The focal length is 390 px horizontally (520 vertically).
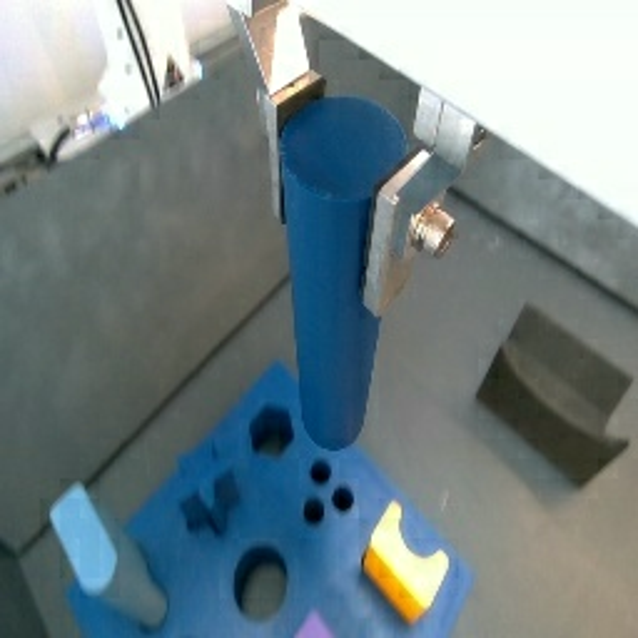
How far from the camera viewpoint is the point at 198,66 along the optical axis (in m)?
0.582

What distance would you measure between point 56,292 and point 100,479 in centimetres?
14.7

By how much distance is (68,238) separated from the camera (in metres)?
0.376

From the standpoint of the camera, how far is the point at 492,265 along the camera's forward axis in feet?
1.765

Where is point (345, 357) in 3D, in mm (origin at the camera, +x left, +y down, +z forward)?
(-15, 12, 173)

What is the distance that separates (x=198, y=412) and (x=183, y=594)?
0.510 feet

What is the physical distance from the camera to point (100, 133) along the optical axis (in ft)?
1.923

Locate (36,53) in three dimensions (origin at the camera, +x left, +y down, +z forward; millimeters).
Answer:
(497, -363, 698)

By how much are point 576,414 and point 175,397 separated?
442mm

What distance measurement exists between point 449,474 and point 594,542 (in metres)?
0.137

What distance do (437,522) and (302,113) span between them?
335mm

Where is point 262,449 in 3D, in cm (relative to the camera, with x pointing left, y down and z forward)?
(5.1, 10.0, 40.7)

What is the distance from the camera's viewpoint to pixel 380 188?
0.371ft

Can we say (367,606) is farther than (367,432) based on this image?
No

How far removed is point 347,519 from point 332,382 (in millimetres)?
177

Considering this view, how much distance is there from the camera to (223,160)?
46.4 cm

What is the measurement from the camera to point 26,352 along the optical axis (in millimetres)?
357

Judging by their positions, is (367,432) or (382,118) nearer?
(382,118)

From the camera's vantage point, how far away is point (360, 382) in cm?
19.4

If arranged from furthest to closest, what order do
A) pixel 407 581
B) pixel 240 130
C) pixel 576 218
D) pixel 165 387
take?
pixel 576 218 > pixel 240 130 > pixel 165 387 > pixel 407 581

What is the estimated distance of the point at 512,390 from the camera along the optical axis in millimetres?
396

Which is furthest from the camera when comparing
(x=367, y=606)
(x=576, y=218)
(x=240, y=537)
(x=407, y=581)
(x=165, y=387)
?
(x=576, y=218)

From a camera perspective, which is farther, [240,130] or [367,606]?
[240,130]
